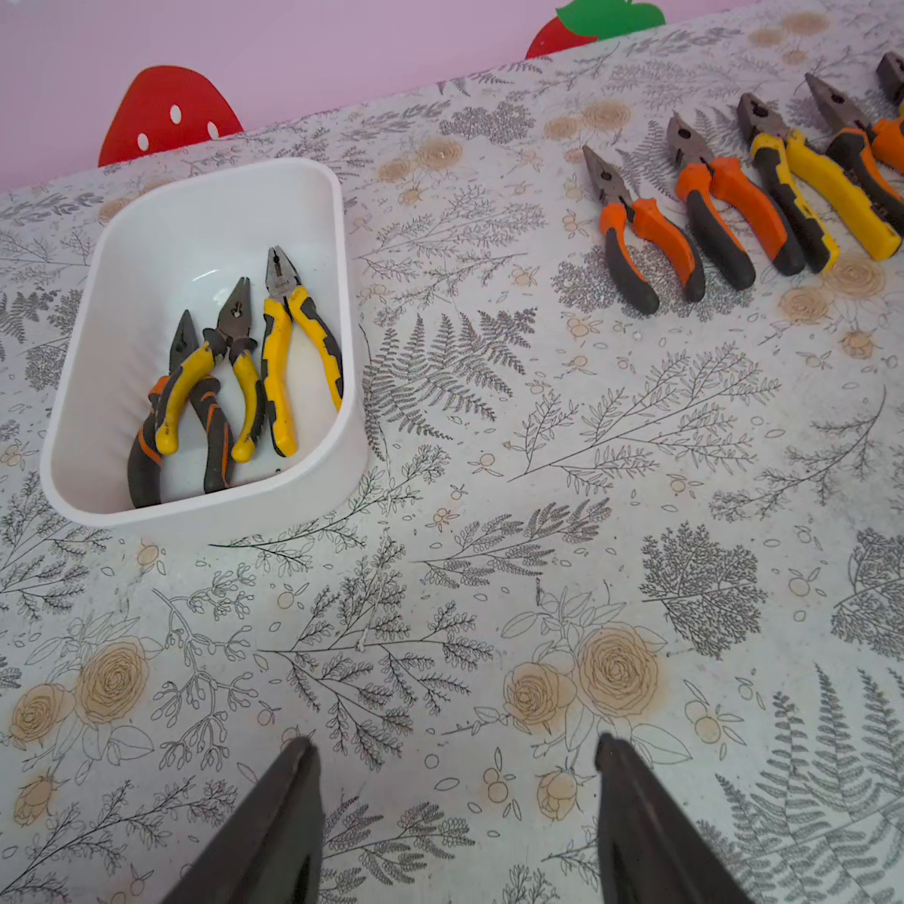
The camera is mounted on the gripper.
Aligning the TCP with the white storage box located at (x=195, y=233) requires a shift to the left.
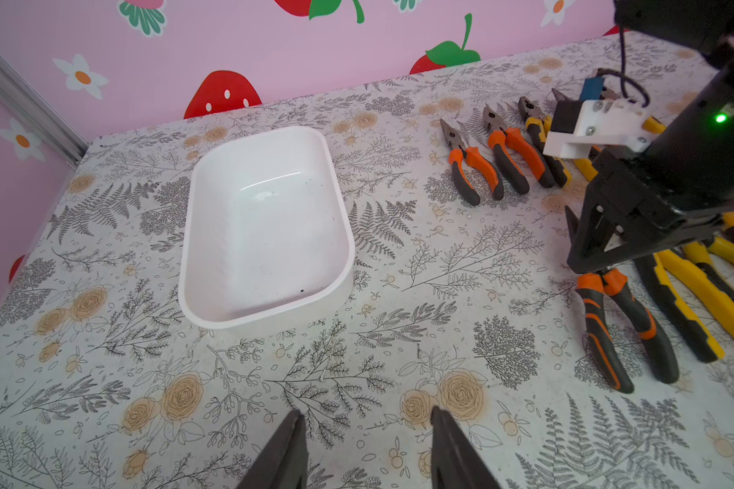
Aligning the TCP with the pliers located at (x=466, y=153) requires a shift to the right.
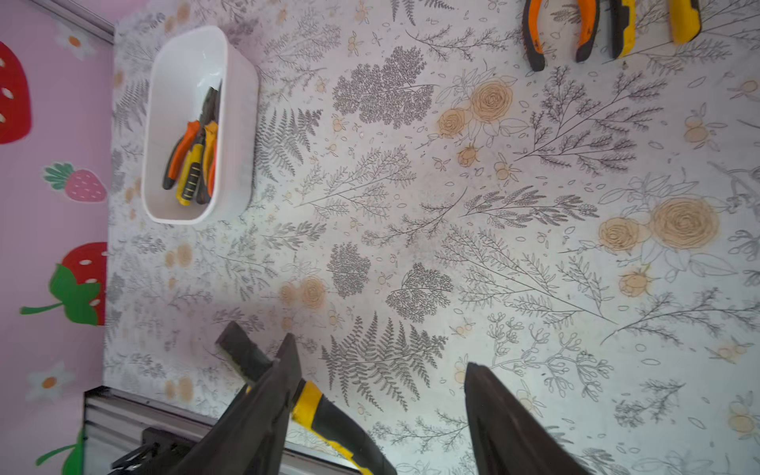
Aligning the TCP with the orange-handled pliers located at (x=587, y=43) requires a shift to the right.
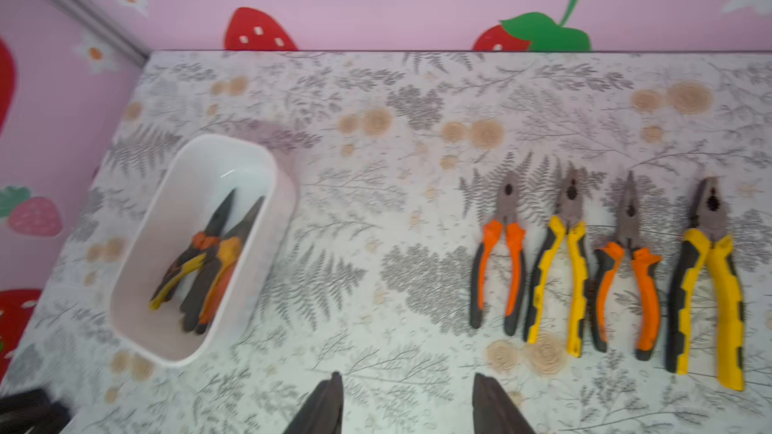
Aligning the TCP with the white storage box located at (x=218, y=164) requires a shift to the left.
